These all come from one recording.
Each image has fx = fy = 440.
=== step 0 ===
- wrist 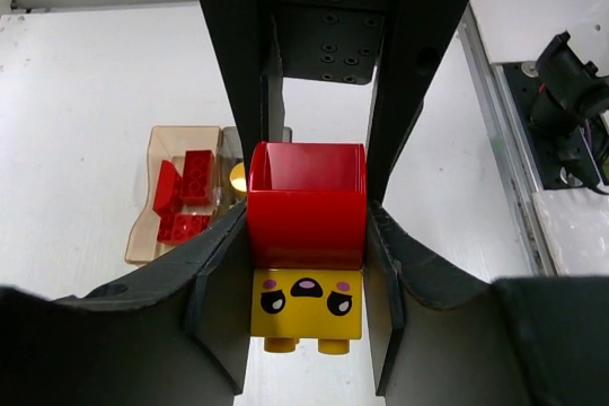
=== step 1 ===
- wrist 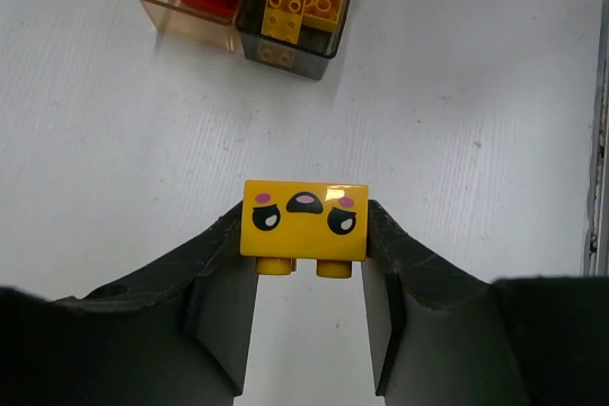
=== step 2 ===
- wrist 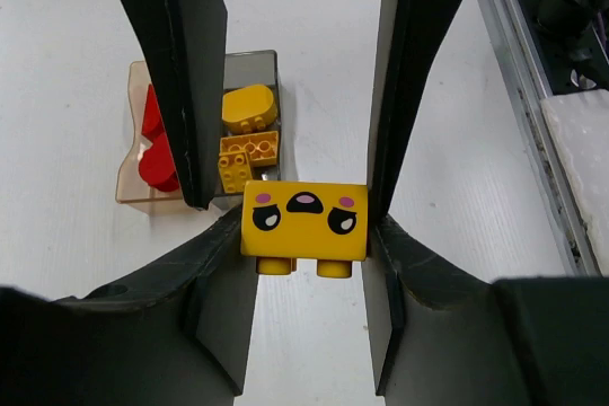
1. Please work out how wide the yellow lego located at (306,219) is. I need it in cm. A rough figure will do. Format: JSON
{"estimate_cm": 2}
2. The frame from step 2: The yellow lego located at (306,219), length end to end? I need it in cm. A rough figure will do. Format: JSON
{"estimate_cm": 3}
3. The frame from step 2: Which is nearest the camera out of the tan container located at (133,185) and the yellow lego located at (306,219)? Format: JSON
{"estimate": "yellow lego"}
